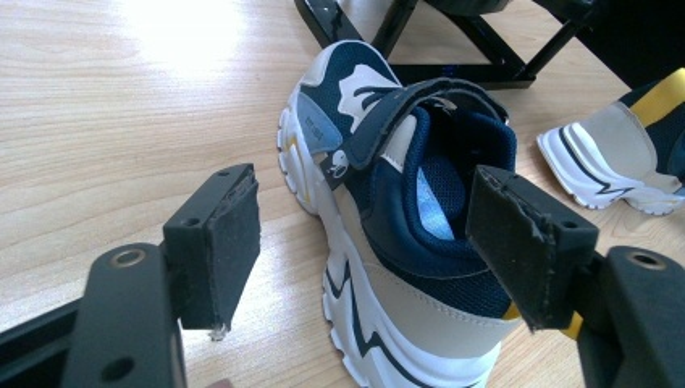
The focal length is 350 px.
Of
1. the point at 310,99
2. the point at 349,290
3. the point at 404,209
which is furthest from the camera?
the point at 310,99

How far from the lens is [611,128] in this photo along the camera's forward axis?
1.018 ft

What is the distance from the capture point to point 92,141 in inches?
7.15

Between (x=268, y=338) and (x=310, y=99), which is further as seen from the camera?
(x=310, y=99)

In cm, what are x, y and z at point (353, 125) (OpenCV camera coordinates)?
(0.5, -3.5, 17.7)

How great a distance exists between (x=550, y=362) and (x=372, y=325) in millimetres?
137

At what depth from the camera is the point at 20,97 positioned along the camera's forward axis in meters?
0.180

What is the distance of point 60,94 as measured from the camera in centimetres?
18.9

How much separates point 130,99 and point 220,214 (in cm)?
17.1

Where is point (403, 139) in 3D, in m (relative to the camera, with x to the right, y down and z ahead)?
(0.024, -0.022, 0.139)

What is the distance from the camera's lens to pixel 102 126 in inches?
7.41

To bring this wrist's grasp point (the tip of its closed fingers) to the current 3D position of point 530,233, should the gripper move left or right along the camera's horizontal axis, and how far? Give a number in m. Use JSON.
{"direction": "right", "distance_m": 0.037}

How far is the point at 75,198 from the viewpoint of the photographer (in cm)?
16.3

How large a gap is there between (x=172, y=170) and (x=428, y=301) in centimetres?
14.8

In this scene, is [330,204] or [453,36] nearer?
[330,204]

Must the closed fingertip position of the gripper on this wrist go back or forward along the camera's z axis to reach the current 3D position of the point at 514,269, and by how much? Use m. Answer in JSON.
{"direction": "back", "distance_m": 0.024}

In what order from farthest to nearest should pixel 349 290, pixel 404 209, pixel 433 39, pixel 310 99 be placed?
pixel 433 39
pixel 310 99
pixel 349 290
pixel 404 209

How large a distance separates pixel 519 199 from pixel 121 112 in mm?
208

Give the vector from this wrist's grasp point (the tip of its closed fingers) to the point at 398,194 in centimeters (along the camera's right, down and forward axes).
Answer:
(1.6, 0.5, 2.4)

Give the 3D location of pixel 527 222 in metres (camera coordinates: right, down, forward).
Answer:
(0.041, 0.006, 0.078)

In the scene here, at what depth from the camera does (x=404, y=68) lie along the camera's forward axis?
12.42 inches

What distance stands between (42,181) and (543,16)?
0.730 metres

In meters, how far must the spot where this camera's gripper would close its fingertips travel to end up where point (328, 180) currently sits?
0.061

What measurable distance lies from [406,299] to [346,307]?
38 mm

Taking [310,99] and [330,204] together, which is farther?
[310,99]

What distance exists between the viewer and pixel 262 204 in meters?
0.198

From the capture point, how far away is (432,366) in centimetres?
13.8
